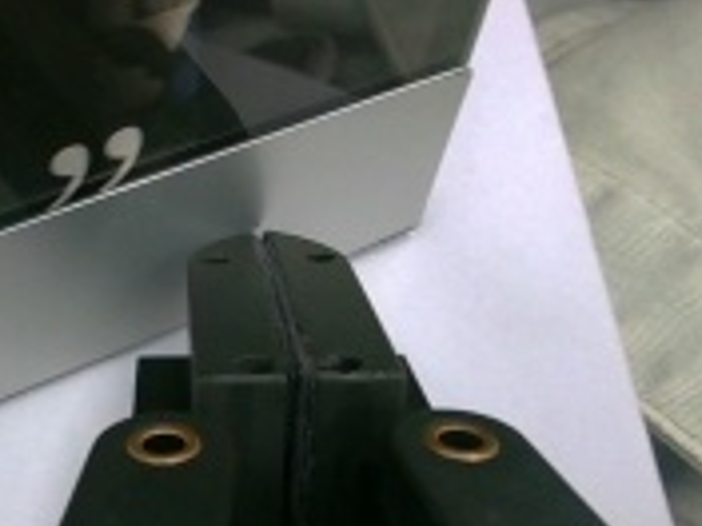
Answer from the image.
Q1. distance camera point 364,484
A1. ~81 mm

Q2. distance camera point 189,428
A2. ~74 mm

Q3. distance camera point 301,288
A3. ~94 mm

Q4. distance camera point 193,229
A4. ~94 mm

